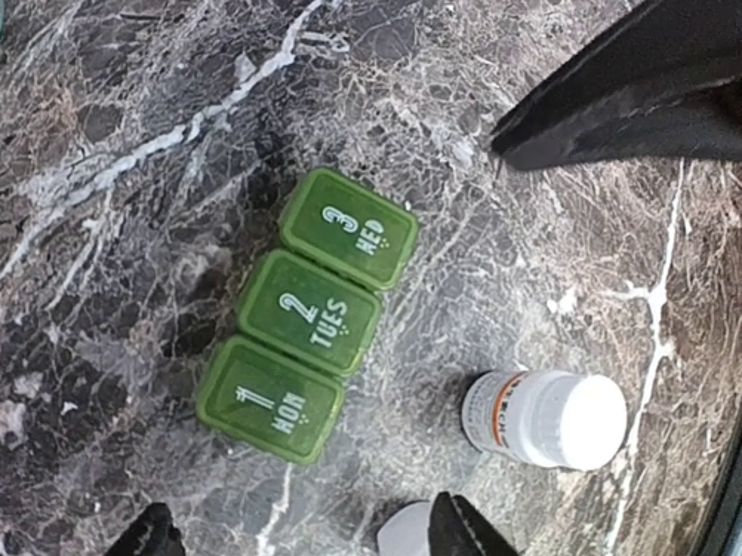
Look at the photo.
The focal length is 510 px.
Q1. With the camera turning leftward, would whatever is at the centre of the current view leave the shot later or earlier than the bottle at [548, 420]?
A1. later

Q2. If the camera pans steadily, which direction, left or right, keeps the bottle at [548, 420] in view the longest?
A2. right

